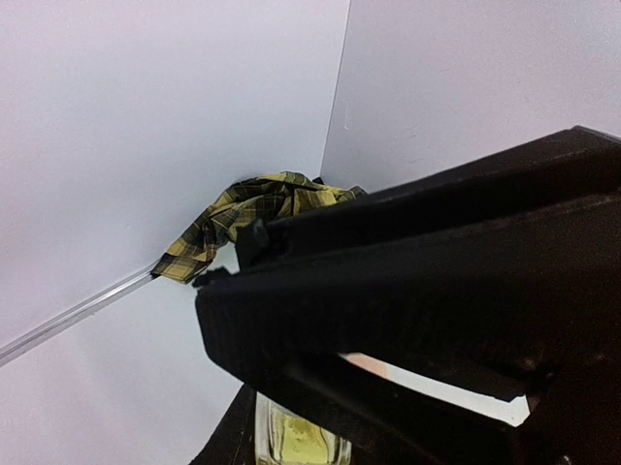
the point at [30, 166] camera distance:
33.4 cm
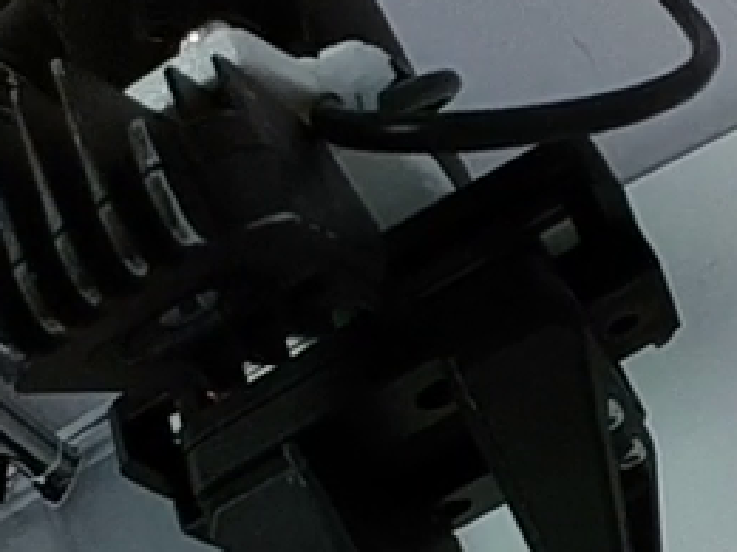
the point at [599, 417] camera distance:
14.3 cm
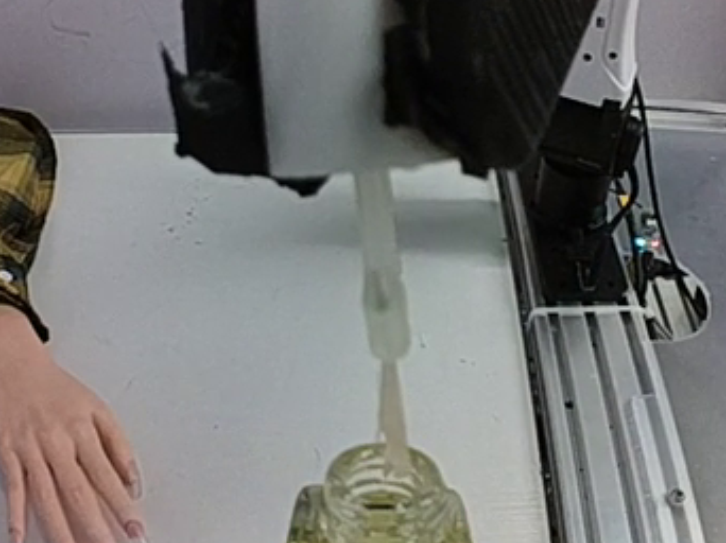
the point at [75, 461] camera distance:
42.1 cm
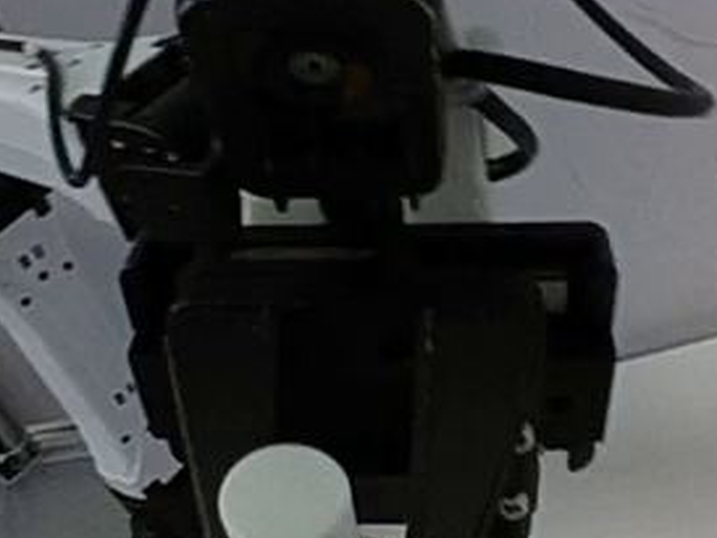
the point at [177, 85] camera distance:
29.9 cm
